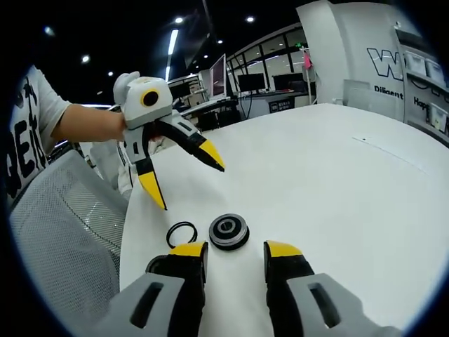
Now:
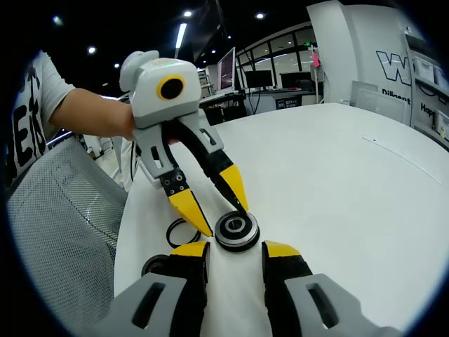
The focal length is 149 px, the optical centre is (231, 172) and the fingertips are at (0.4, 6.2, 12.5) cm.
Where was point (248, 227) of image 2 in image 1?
[238, 227]
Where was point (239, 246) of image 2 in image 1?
[230, 245]
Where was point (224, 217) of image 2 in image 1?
[217, 220]
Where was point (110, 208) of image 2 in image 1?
[110, 214]
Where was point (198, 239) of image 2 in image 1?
[196, 240]
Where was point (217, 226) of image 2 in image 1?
[211, 228]
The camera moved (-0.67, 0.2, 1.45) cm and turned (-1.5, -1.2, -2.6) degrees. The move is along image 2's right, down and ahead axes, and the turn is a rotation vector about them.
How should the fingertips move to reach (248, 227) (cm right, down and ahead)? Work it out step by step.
In image 1: (238, 227)
Lens distortion: small
Corrected for the turn = (238, 227) rotated by (1.5, 1.2, 2.6) degrees = (239, 223)
Shift in x = 239 - 248 = -9 px, too small to triangulate
Depth ≈ 13.1 cm
Right of the camera ≈ 1.6 cm
Down from the camera ≈ 5.1 cm
Offset = (right, down, depth) - fingertips = (1.6, 5.1, 13.1) - (0.4, 6.2, 12.5) = (1.2, -1.1, 0.6) cm
Between the fingers? maybe
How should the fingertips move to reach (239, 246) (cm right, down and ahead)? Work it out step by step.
In image 1: (230, 245)
Lens distortion: small
Corrected for the turn = (230, 245) rotated by (1.5, 1.2, 2.6) degrees = (230, 240)
Shift in x = 230 - 239 = -9 px, too small to triangulate
Depth ≈ 12.1 cm
Right of the camera ≈ 0.7 cm
Down from the camera ≈ 6.6 cm
Offset = (right, down, depth) - fingertips = (0.7, 6.6, 12.1) - (0.4, 6.2, 12.5) = (0.3, 0.4, -0.4) cm
Between the fingers? yes
